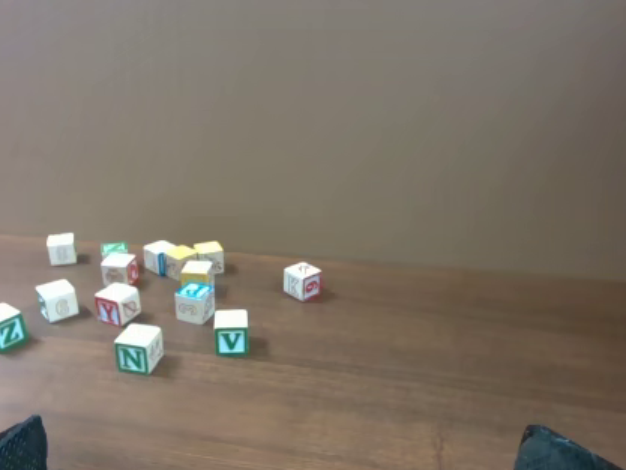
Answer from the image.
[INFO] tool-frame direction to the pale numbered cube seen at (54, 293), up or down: down
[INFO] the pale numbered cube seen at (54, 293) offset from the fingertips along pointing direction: 354 millimeters
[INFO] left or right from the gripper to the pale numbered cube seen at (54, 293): left
